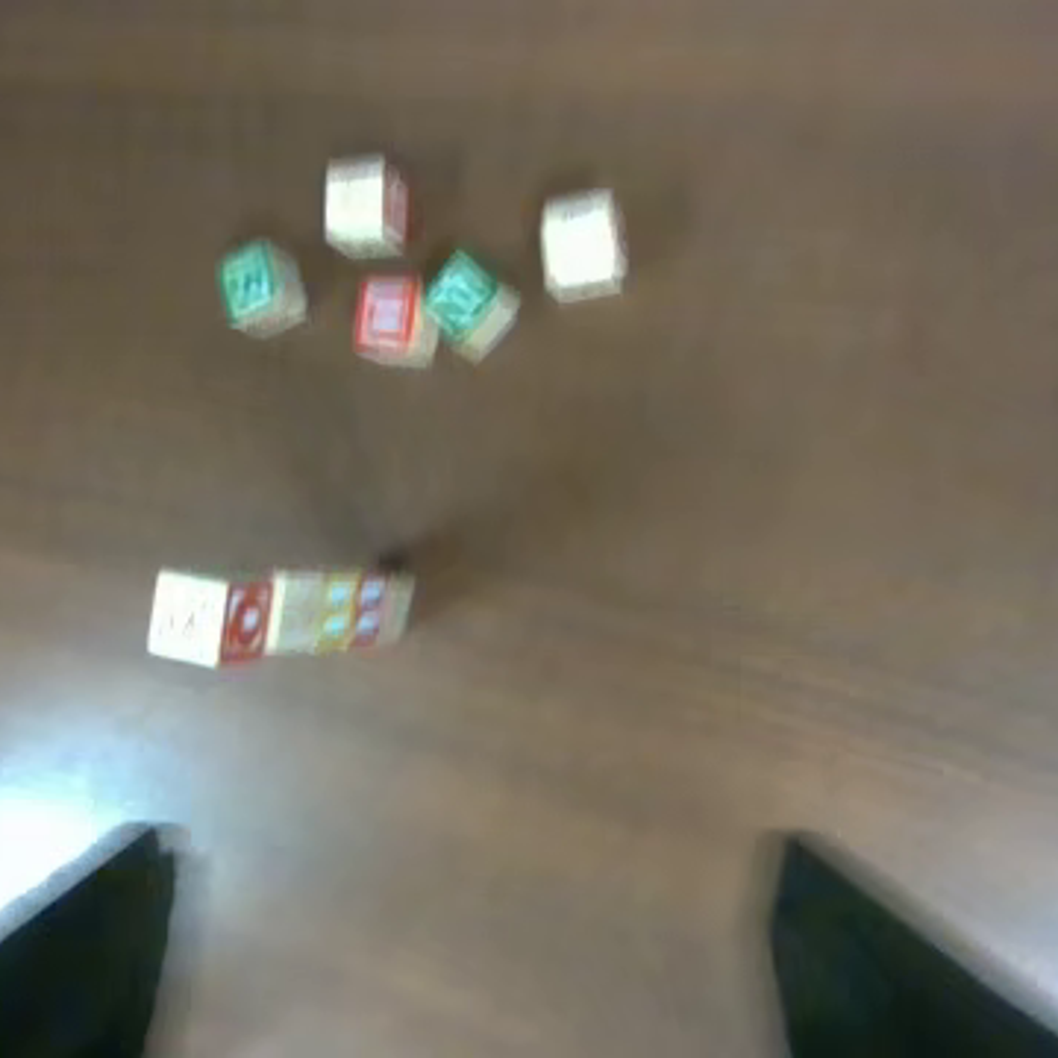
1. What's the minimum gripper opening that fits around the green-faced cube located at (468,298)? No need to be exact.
40 millimeters
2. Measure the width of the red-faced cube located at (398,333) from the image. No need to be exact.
38 millimeters
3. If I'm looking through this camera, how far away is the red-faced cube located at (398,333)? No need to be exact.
449 millimeters
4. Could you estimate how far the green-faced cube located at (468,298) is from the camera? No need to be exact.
438 millimeters
